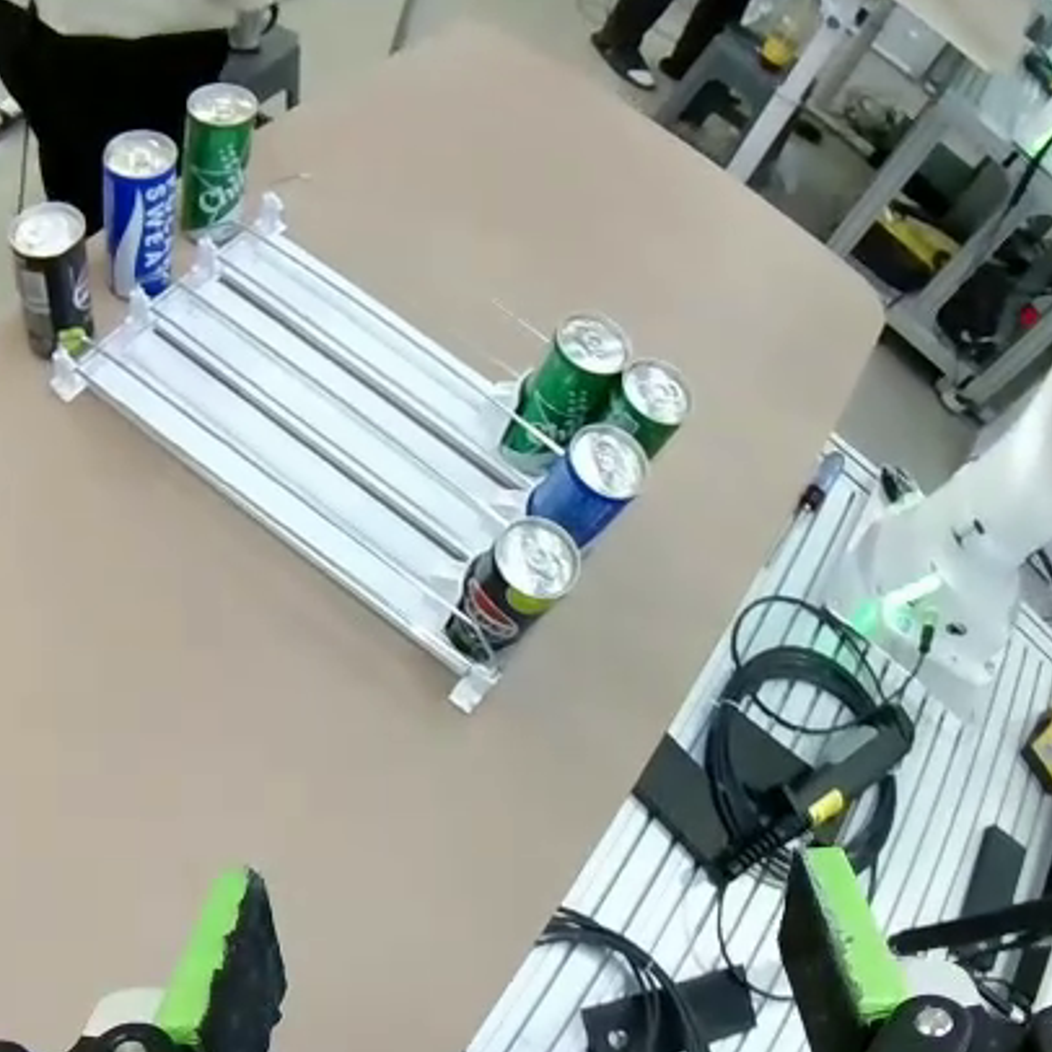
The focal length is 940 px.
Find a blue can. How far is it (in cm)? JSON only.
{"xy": [589, 485], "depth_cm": 54.2}
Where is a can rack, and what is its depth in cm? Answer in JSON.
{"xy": [278, 382], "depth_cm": 67.0}
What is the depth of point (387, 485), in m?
0.661
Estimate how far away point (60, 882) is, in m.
0.509
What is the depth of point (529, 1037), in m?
0.693
